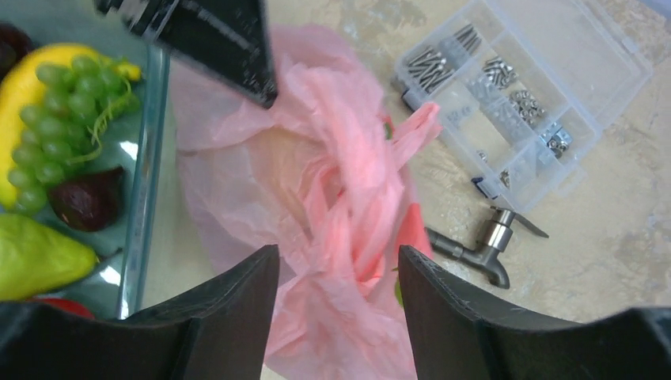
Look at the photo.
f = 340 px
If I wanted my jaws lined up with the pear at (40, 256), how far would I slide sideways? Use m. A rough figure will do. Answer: left: 0.23 m
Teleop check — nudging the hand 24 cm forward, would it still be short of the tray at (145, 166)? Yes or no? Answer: no
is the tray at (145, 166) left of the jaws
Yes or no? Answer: yes
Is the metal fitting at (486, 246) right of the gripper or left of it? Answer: right
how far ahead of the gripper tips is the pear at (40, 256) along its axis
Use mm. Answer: 65 mm
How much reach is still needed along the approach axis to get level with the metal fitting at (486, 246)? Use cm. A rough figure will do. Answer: 12 cm
